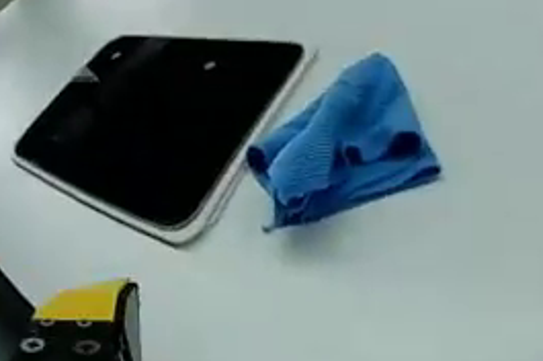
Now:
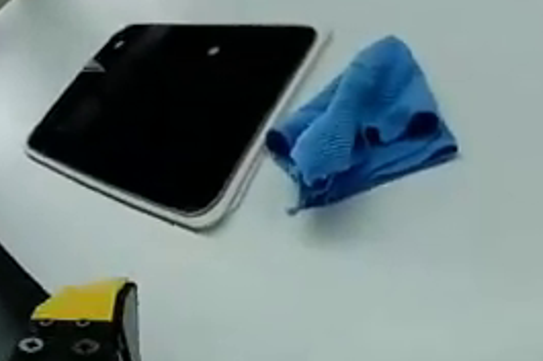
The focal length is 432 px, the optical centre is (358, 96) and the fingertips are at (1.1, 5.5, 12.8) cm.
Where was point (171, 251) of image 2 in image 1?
[149, 264]
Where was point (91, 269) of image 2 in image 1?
[77, 278]
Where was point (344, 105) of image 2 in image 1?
[324, 123]
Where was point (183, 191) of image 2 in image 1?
[164, 205]
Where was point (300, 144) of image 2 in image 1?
[277, 162]
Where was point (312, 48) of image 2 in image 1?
[298, 64]
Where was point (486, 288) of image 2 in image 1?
[467, 308]
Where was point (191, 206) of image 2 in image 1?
[170, 220]
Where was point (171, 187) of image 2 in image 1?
[152, 200]
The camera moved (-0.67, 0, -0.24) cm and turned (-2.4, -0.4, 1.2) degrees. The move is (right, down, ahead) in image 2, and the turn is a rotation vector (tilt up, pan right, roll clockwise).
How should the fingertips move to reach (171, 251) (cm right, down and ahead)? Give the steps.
Same point in image 1: (149, 264)
Lens distortion: too large to triangulate
Depth by eye ≈ 19.7 cm
Right of the camera ≈ -9.6 cm
Down from the camera ≈ 8.0 cm
Offset = (right, down, depth) - fingertips = (-9.6, 8.0, 19.7) - (1.1, 5.5, 12.8) = (-10.7, 2.5, 6.9) cm
Between the fingers? no
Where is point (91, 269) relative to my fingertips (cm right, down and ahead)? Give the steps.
Same point in image 1: (77, 278)
Lens distortion: too large to triangulate
Depth by eye ≈ 19.4 cm
Right of the camera ≈ -15.0 cm
Down from the camera ≈ 9.7 cm
Offset = (right, down, depth) - fingertips = (-15.0, 9.7, 19.4) - (1.1, 5.5, 12.8) = (-16.1, 4.2, 6.6) cm
Between the fingers? no
